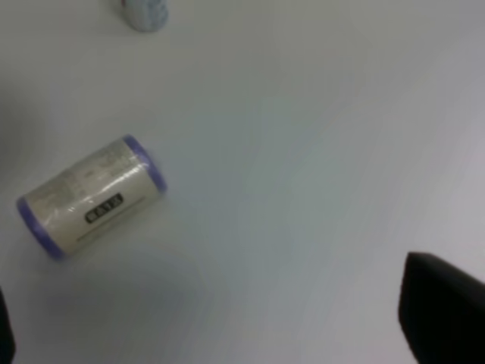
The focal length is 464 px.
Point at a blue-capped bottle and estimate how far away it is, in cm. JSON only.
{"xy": [144, 11], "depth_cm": 50.5}
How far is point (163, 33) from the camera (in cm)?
53.2
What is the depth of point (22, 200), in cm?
37.5
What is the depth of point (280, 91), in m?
0.48
